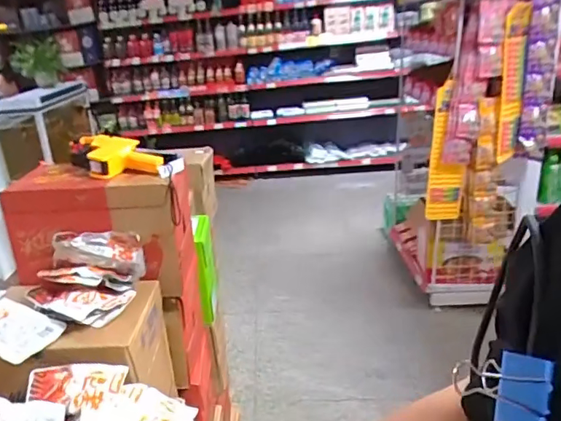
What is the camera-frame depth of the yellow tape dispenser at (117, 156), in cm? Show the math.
Edges: (71, 144), (164, 163)
True size parallel to the image plane: about 17.4 cm
Size in pixels = sqrt((164 - 71)^2 + (163 - 144)^2) = 95 px
Focal length: about 490 px
Depth = focal length * true size / size in pixels = 490 * 17.4 / 95 = 89.7 cm
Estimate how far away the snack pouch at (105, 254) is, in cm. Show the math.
Edges: (52, 242), (144, 257)
True size parallel to the image plane: about 16.1 cm
Size in pixels = sqrt((144 - 52)^2 + (257 - 242)^2) = 93 px
Depth = focal length * true size / size in pixels = 490 * 16.1 / 93 = 84.8 cm
